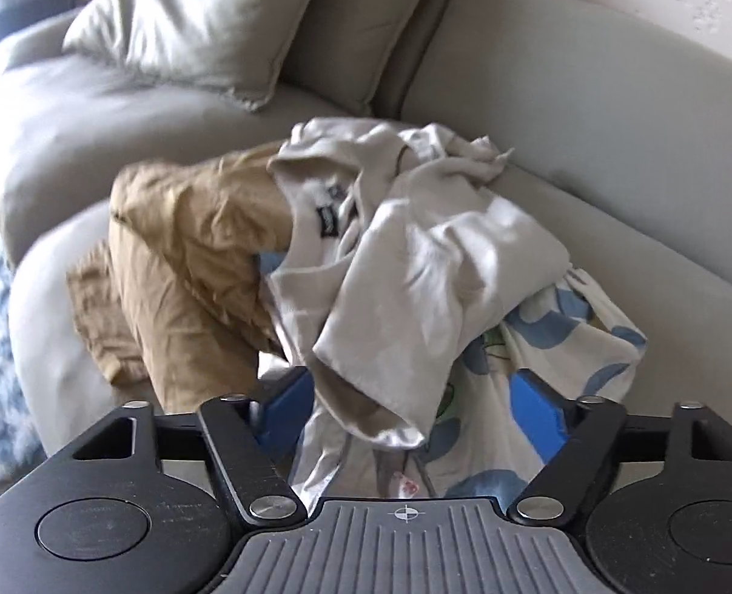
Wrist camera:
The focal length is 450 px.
### Estimate the real-world distance between pixel (648,228) and pixel (43,162). Answer in a sentence.
It's about 88.3 cm.

### Can you estimate how far pixel (382,37) is from pixel (308,242)? Tell me briefly.
roughly 58.7 cm

### In terms of distance from the camera, does pixel (382,37) exceed pixel (43,162)?
yes

### Check if pixel (295,24) is closer to camera than pixel (249,440).
no

### Of pixel (308,242) and pixel (648,228), which sits deeper in the scene? Answer in a sentence.
I'd go with pixel (648,228).

### What's the z-distance of pixel (366,91) from the camera? Tell me briefly.
Approximately 76.1 cm.

